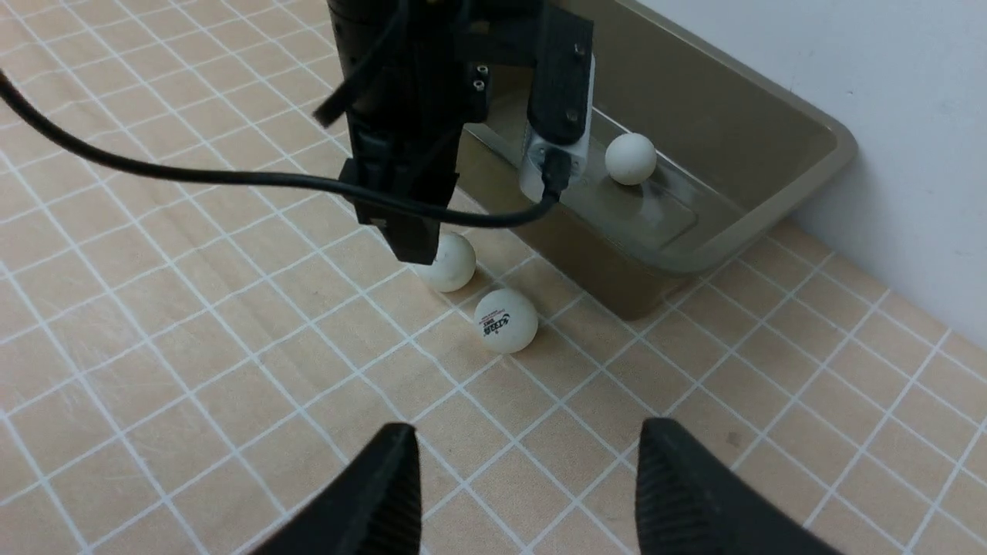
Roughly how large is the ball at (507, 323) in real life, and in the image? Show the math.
Physical size ~ 3.9 cm
Opposite edges: (492, 292), (520, 349)
Apparent size = sqrt((520 - 492)**2 + (349 - 292)**2) = 64 px
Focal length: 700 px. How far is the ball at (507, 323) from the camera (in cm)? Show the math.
Distance = focal length * physical size / apparent size = 700 * 3.9 / 64 = 42.7 cm
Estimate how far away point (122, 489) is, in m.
0.36
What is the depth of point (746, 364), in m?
0.47
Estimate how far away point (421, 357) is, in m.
0.44
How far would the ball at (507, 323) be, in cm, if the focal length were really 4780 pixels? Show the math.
Distance = focal length * physical size / apparent size = 4780 * 3.9 / 64 = 291.3 cm
